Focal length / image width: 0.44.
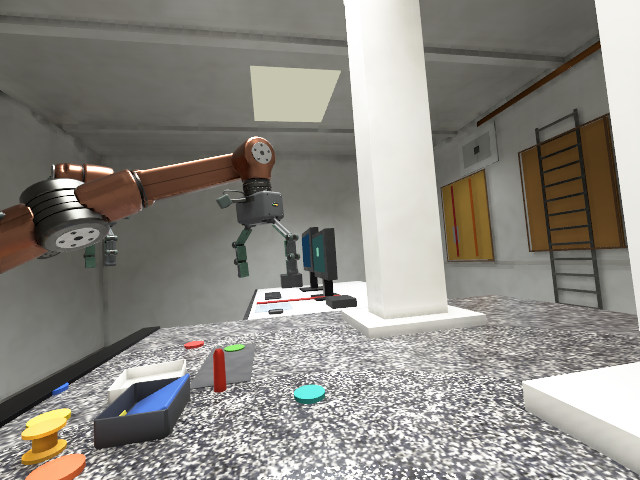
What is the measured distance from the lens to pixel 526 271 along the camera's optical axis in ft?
11.615

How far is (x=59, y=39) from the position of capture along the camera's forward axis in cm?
232.6

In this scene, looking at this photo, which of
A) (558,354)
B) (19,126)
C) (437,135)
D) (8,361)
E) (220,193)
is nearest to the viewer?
(558,354)

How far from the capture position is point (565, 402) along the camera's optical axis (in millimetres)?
453

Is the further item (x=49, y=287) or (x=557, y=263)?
(x=49, y=287)

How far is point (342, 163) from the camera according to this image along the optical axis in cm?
535.7

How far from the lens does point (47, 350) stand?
130.61 inches

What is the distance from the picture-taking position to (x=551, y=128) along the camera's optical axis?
3.142 m

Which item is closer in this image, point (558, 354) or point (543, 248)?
point (558, 354)

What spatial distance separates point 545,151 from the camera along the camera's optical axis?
3201mm

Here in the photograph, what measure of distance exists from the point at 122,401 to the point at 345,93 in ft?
11.496

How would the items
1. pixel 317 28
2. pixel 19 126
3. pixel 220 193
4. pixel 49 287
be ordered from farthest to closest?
pixel 220 193 → pixel 49 287 → pixel 19 126 → pixel 317 28

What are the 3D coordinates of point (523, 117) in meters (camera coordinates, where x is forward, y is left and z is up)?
(3.467, -2.423, 1.459)

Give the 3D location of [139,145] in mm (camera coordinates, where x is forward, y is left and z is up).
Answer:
(4391, 2722, 1425)

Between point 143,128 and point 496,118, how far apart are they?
182.82 inches

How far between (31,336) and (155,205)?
230.7 cm

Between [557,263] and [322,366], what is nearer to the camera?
[322,366]

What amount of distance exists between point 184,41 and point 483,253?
4.296 meters

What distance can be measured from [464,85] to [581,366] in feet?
11.646

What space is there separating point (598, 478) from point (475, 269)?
4513 mm

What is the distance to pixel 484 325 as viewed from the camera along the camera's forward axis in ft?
3.663

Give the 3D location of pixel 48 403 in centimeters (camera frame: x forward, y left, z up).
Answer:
(68.6, 64.0, -38.5)

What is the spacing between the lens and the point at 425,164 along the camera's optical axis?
123.2cm
